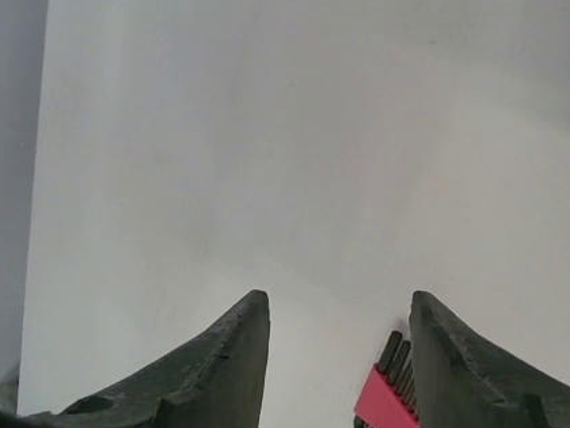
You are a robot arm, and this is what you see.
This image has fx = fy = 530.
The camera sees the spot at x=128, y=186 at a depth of 15.0in.
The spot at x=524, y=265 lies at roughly 7.6in from the camera.
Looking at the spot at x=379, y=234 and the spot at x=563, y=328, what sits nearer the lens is the spot at x=563, y=328.
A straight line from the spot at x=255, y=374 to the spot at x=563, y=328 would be 5.0in long.
